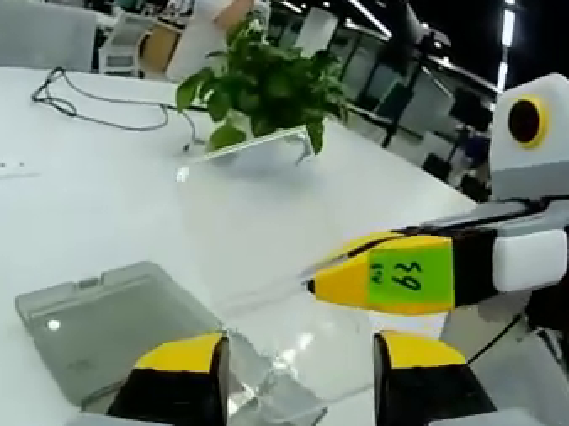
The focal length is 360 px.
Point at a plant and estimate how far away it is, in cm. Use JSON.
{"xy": [265, 88], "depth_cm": 65.3}
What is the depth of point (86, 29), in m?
0.970
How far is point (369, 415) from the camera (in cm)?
30.1
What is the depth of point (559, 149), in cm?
13.6
